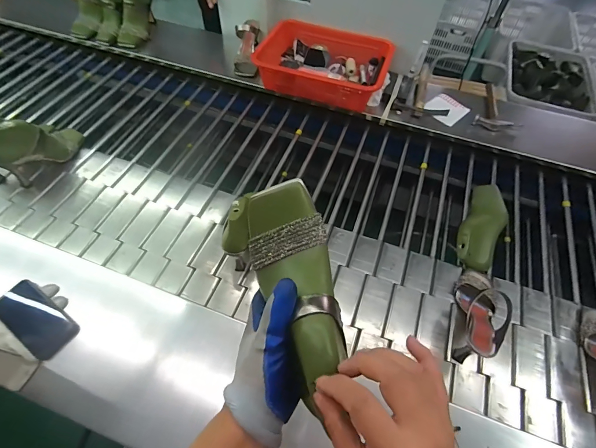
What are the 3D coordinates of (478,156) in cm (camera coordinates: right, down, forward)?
(55.8, -20.7, 100.6)

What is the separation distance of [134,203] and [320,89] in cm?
62.5

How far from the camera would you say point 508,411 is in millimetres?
604

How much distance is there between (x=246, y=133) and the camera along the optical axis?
1029 millimetres

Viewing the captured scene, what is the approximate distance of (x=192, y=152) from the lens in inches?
38.25

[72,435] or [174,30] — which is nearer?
[72,435]

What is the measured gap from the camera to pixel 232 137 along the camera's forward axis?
3.319 ft

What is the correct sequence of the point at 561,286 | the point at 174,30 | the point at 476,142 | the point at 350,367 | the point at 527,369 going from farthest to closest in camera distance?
1. the point at 174,30
2. the point at 476,142
3. the point at 561,286
4. the point at 527,369
5. the point at 350,367

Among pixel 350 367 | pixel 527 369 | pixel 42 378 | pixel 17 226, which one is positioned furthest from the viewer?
pixel 17 226

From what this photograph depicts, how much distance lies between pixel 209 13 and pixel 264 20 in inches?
27.47

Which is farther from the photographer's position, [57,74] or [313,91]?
[57,74]

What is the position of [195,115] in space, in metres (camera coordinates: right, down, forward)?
(-0.338, -0.357, 1.075)

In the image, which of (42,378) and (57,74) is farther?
(57,74)

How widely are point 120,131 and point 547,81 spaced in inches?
98.98

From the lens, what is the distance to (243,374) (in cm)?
28.8

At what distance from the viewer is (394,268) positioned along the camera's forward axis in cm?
76.4

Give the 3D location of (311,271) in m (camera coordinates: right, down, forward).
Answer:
(0.013, 0.047, 0.322)

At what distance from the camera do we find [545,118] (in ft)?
5.616

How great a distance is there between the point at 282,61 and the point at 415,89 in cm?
47.2

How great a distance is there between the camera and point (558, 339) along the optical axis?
0.686 metres

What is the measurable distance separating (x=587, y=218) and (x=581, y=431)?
590mm

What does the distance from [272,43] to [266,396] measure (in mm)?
1130

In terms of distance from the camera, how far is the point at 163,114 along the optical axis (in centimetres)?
108.9
